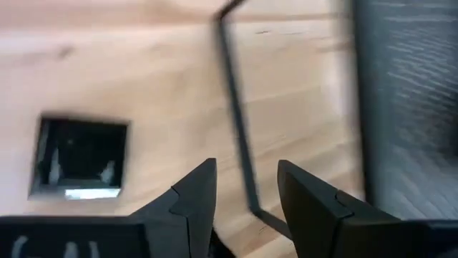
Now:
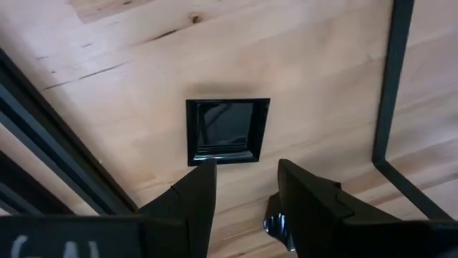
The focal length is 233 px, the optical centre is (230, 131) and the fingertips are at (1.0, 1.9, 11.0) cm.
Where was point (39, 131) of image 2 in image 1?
out of view
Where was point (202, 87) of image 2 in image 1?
[63, 110]
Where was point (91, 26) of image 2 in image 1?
out of view
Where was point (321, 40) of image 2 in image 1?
[177, 88]
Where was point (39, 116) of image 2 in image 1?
out of view
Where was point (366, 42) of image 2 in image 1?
[212, 95]
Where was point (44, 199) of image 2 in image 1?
out of view
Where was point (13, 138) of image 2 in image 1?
out of view
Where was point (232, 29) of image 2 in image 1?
[98, 65]
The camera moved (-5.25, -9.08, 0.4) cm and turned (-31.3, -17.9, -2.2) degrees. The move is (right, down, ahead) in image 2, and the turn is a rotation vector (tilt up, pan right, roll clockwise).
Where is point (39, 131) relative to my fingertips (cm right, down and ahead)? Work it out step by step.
In image 1: out of view, so can't triangulate
Depth by eye ≈ 15.2 cm
Right of the camera ≈ -12.7 cm
Down from the camera ≈ 0.0 cm
From the fingertips = (right, down, depth) - fingertips = (-12.7, 0.0, 15.2) - (1.0, 1.9, 11.0) = (-13.7, -1.9, 4.2) cm
Between the fingers? no
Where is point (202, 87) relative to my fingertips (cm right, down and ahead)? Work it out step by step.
In image 1: (63, 110)
Lens distortion: small
Without the rotation = (63, 110) rotated by (31.3, 17.9, 2.2) degrees = (137, -30)
Disparity in y = -30 - 87 = -117 px
Pixels from centre = -30 - 131 = -161 px
Depth = (focal length · move down - pixels from centre · move ahead) / disparity = (233 · (-9.08) - (-161) · 0.4) / (-117) = (-2115.64 - (-64.4)) / (-117) = -2051.24 / (-117) = 17.5 cm
Right of the camera = (x - centre x) · depth / focal length = (202 - 230) · 17.5 / 233 = -2.1 cm
Down from the camera = (y - centre y) · depth / focal length = (87 - 131) · 17.5 / 233 = -3.3 cm
From the fingertips = (right, down, depth) - fingertips = (-2.1, -3.3, 17.5) - (1.0, 1.9, 11.0) = (-3.1, -5.2, 6.5) cm
Between the fingers? no
